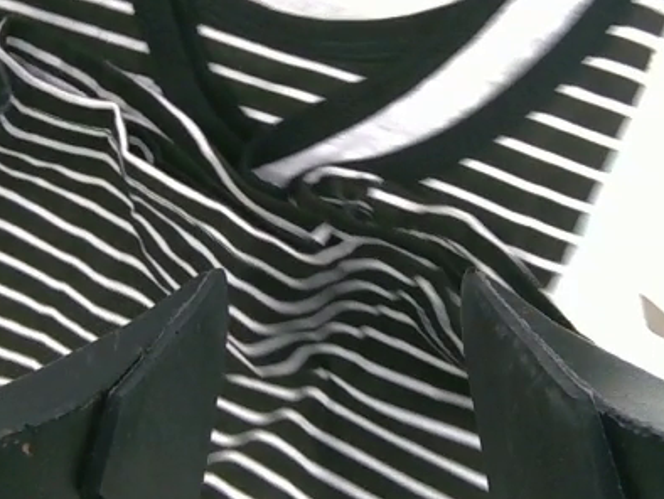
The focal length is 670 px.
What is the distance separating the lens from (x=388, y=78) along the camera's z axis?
18.7 centimetres

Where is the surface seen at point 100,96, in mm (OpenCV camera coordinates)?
(-69, -45, 196)

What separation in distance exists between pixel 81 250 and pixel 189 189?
42mm

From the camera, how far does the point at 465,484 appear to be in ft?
0.685

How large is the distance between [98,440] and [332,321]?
0.423ft

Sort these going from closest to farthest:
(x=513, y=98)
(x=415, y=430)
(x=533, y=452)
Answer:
1. (x=533, y=452)
2. (x=513, y=98)
3. (x=415, y=430)

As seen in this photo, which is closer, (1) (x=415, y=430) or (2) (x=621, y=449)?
(2) (x=621, y=449)

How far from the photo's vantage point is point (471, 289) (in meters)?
0.138

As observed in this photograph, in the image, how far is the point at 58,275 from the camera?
21.1 cm

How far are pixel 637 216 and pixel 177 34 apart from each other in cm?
14.5

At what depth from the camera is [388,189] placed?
7.42 inches

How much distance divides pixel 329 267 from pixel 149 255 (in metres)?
0.057

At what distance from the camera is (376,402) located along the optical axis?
20.5 centimetres

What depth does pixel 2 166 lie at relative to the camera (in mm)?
204

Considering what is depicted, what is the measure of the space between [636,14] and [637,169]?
0.044 meters

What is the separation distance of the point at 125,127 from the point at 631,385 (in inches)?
6.17

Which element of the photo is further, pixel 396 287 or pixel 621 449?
pixel 396 287

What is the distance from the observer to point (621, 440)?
0.206 feet

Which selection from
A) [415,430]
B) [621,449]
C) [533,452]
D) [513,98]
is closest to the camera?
[621,449]

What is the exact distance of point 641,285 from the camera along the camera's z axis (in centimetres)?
19.9

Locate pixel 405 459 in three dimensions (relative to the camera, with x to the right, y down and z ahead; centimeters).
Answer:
(2.3, 6.5, 20.9)

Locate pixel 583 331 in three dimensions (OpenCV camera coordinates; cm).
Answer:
(7.8, 2.5, 20.4)

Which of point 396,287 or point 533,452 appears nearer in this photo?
point 533,452
